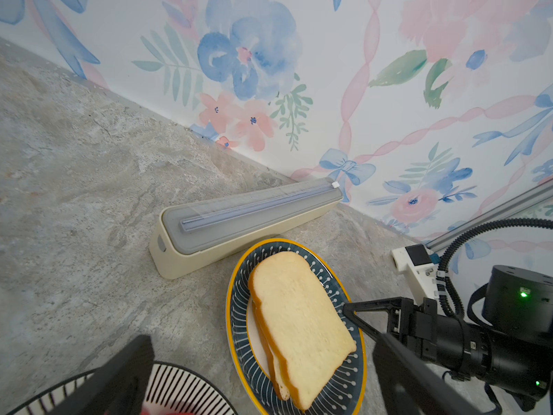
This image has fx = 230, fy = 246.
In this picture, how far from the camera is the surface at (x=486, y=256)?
Approx. 72.3 centimetres

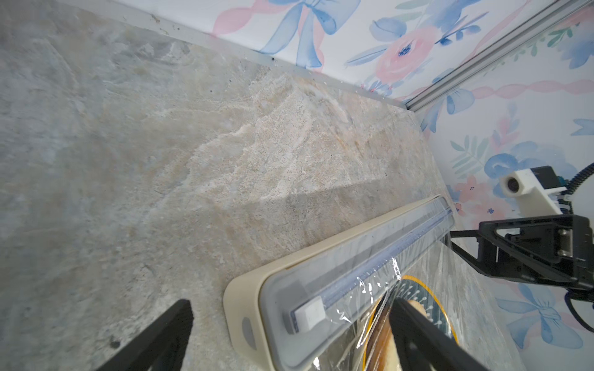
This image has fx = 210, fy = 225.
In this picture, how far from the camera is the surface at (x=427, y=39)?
Approx. 41.0 centimetres

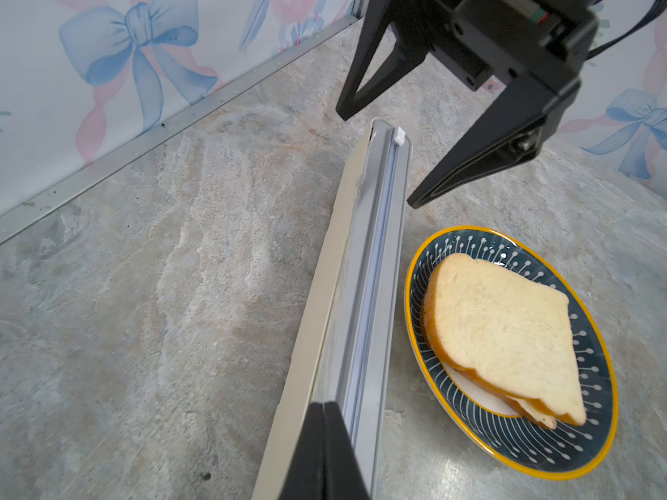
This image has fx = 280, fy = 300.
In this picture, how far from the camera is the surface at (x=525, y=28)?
Approx. 13.2 centimetres

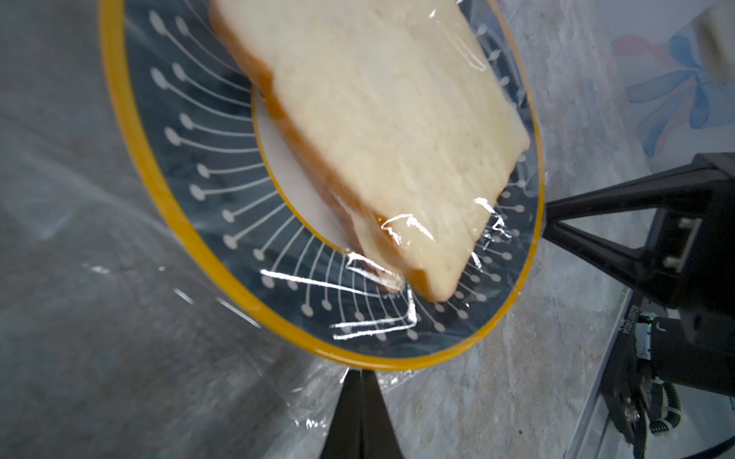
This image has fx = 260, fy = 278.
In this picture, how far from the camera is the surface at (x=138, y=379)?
Approx. 8.2 centimetres

